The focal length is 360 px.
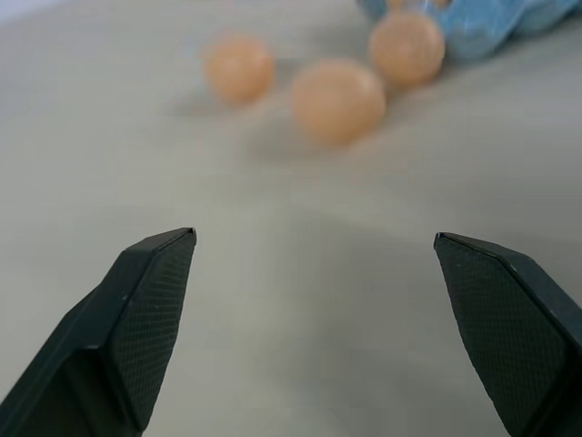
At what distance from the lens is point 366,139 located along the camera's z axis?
190mm

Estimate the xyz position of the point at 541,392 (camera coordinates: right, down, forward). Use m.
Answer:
(0.044, 0.030, 0.062)

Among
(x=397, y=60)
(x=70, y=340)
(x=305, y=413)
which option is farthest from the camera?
(x=397, y=60)

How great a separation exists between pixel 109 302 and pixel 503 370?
76 mm

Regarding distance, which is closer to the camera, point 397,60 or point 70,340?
point 70,340

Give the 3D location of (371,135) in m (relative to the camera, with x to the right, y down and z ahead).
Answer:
(0.043, -0.045, 0.191)

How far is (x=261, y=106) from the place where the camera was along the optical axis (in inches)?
9.46

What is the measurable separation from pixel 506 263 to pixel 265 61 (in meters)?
0.194

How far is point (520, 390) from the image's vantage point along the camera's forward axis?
2.59 inches

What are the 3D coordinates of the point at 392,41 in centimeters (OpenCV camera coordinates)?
(5.7, -10.1, 20.1)

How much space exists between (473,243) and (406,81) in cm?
15.1

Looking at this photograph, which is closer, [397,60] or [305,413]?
[305,413]

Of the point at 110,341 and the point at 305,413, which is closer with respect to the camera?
the point at 110,341

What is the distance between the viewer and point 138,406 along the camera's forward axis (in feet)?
0.215

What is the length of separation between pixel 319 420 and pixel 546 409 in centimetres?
4.5

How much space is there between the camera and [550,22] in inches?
8.06

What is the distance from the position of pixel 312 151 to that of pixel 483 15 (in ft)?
0.442

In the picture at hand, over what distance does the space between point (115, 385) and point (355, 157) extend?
0.491 feet

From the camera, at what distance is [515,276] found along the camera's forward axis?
0.228 feet

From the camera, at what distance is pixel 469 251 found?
84mm

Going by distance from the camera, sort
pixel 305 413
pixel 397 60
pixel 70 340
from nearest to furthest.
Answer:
pixel 70 340 → pixel 305 413 → pixel 397 60

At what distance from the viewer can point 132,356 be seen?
0.209 ft

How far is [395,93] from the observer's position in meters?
0.215
